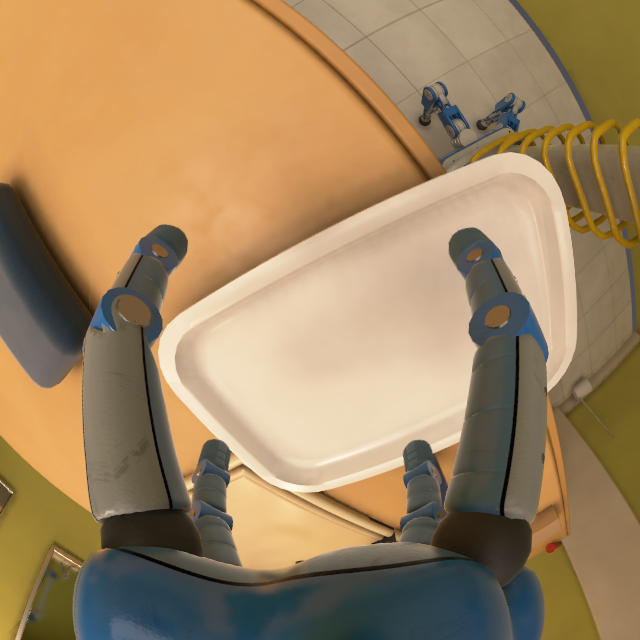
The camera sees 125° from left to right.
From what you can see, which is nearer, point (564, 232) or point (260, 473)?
point (564, 232)

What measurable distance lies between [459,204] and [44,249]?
1.228 feet

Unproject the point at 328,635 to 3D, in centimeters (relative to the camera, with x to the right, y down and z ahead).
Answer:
(0.1, 2.8, 1.5)

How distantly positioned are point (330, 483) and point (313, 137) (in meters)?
0.339

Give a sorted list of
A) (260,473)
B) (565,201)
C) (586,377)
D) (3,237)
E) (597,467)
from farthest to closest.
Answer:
(586,377) > (597,467) > (565,201) > (260,473) > (3,237)

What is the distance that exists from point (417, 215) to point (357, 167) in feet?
0.182

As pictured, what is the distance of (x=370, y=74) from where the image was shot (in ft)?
2.679

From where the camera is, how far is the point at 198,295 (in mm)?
233

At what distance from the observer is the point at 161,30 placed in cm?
12.9

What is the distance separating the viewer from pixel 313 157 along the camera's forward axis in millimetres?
188

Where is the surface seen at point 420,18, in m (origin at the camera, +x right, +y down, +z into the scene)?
(0.402, -1.205, 0.678)

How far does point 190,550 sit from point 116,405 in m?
0.029

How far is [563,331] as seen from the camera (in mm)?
223

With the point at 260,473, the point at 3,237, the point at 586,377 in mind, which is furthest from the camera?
the point at 586,377

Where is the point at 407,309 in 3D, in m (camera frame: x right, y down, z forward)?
(0.072, -0.009, 0.234)

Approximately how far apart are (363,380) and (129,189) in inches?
10.46

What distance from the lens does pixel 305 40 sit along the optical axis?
0.481 ft

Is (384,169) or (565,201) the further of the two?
(565,201)

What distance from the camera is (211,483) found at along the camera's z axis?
0.411 ft

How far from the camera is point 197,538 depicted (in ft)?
0.125

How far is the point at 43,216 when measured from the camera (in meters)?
0.190

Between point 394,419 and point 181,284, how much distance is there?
9.58 inches

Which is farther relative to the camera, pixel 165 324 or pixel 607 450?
pixel 607 450
